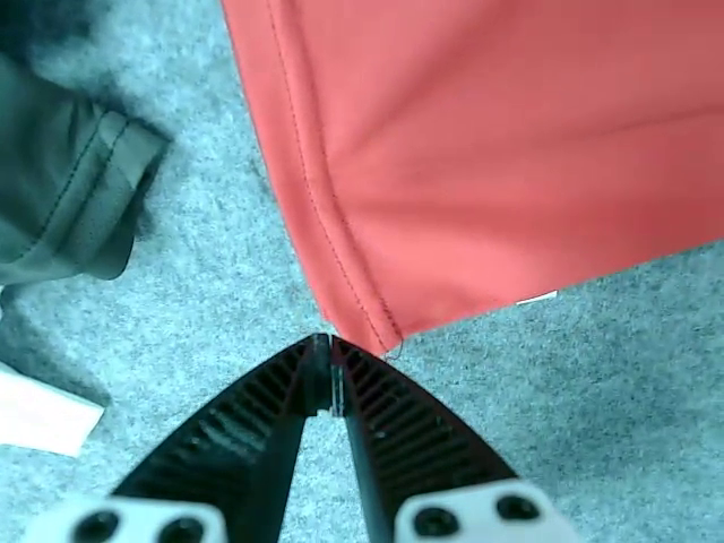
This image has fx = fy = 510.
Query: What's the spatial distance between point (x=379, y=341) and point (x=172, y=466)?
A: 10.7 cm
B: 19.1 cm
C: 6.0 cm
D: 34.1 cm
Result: A
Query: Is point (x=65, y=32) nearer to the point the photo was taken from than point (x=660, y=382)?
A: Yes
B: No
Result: A
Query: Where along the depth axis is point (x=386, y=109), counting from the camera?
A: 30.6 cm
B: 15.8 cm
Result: B
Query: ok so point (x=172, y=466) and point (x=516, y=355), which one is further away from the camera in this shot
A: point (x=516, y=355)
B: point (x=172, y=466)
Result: A
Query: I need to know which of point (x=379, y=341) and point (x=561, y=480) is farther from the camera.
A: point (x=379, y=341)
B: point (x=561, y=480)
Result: B
